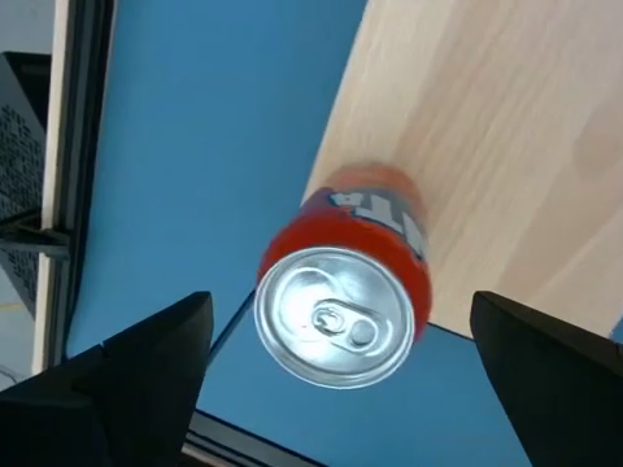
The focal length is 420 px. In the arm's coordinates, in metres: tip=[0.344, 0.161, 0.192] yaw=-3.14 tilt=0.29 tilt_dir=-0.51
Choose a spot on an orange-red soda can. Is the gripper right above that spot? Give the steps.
Orange-red soda can: at (342, 305)
Spot straight below the gripper: (359, 274)
Error right in the picture ≈ -0.005 m
Error up in the picture ≈ -0.012 m
Picture right, in the arm's axes = (cos(yaw), sin(yaw)) = (cos(-3.14), sin(-3.14)) = (-1.000, -0.002)
Picture up, in the arm's axes = (-sin(yaw), cos(yaw)) = (0.002, -1.000)
Move = error right × picture right + error up × picture up = -0.005 × (-1.000, -0.002) + (-0.012) × (0.002, -1.000) = (0.005, 0.012) m
Target = tip + move = (0.344, 0.161) + (0.005, 0.012) = (0.349, 0.173) m
Distance to move = √(0.005² + 0.012²) = 0.013 m
Lined up (within 0.02 m)? 0.013 < 0.02, so yes
